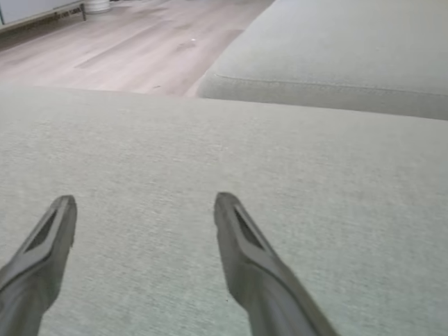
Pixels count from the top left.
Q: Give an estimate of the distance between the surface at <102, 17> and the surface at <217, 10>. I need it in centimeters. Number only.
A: 103.3
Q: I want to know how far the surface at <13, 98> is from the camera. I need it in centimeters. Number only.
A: 41.0
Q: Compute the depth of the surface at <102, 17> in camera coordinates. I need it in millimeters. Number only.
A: 3008
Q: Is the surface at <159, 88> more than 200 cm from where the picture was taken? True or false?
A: False.
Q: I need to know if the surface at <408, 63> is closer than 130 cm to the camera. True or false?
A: True.
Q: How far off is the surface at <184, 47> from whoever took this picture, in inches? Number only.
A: 80.7
